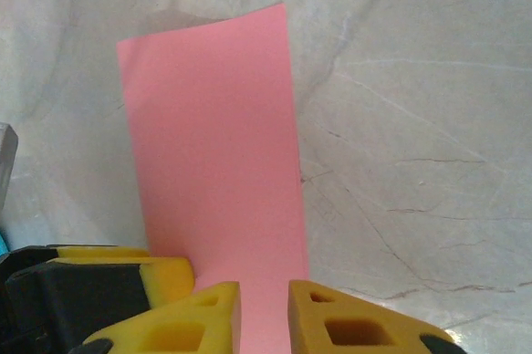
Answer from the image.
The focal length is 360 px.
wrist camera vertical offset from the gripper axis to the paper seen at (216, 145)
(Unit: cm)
up: 0.7 cm
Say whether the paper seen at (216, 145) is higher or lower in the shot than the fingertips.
higher
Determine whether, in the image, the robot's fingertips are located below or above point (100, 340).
above
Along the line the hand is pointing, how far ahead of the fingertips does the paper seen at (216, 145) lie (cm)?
8.7 cm
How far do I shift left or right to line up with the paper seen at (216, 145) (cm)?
left: 2.1 cm
